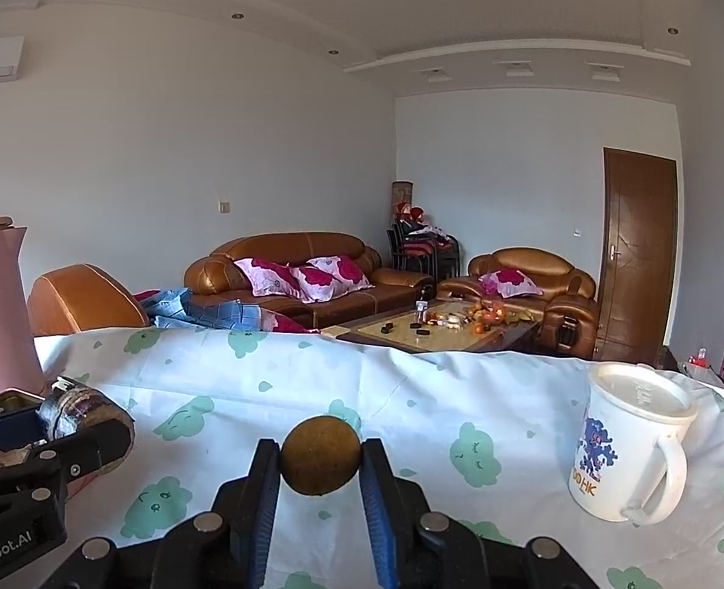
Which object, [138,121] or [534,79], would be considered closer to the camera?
[138,121]

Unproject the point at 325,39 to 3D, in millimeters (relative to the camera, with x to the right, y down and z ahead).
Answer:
(-260, -2551, 3077)

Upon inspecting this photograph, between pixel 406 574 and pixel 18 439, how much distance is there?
18.0 cm

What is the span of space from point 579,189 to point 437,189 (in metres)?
1.712

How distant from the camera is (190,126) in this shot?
249.7 cm

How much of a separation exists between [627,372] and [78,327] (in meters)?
1.375

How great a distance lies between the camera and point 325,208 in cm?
372.7

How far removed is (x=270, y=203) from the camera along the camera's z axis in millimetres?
3204

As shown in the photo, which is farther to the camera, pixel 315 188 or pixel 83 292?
pixel 315 188

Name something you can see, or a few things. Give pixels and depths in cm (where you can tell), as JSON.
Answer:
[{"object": "small round brown fruit", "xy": [322, 463], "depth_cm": 10.4}, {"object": "white lidded mug", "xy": [629, 441], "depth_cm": 18.5}, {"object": "coffee table", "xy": [403, 339]}]

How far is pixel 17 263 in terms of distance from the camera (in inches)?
11.45

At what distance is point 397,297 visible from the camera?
309.5 cm

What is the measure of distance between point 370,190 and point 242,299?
8.318 ft

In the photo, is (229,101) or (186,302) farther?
(229,101)

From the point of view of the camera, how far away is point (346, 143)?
3.904m

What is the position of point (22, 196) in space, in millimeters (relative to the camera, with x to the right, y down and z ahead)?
(-2059, -741, 1566)

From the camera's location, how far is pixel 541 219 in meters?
3.727

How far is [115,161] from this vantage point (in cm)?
207.1
